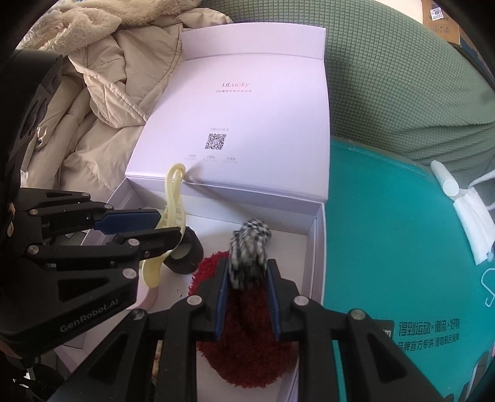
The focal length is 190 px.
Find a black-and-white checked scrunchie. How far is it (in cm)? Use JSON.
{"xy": [249, 250], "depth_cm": 11.8}
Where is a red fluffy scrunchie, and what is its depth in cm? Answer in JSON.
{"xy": [244, 334], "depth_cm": 10.8}
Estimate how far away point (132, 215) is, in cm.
13.4
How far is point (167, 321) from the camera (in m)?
0.06
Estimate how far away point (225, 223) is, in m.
0.21
